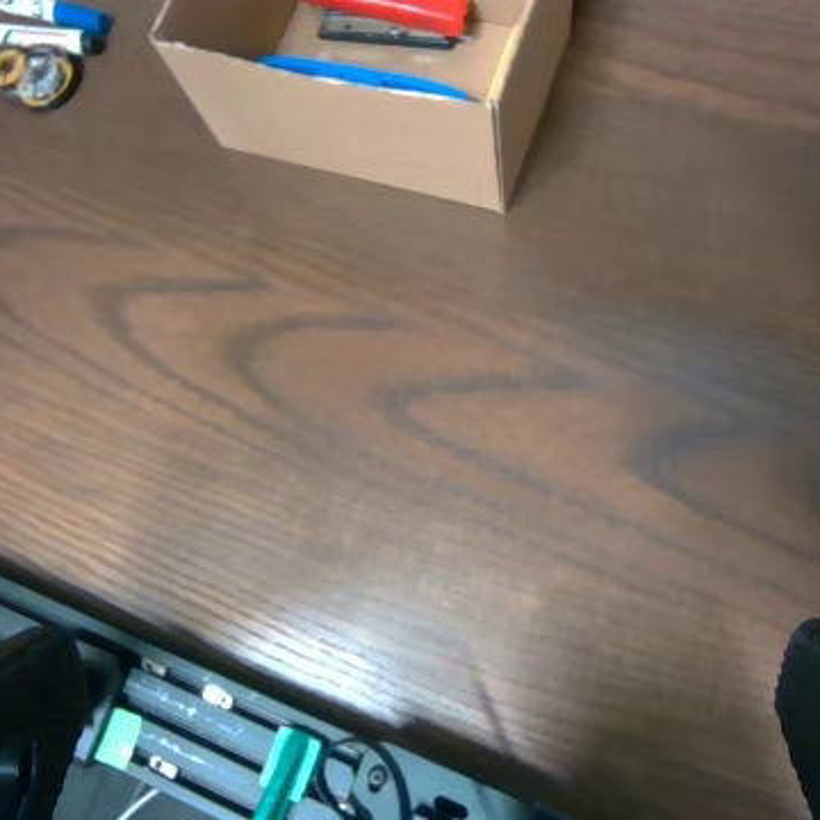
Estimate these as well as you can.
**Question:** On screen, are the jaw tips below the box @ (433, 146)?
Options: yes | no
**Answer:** yes

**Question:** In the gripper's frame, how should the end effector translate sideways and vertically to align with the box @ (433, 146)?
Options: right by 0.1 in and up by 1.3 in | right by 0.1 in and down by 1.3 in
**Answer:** right by 0.1 in and up by 1.3 in

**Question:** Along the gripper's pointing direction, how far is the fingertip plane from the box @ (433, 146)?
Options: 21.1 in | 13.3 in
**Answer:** 13.3 in

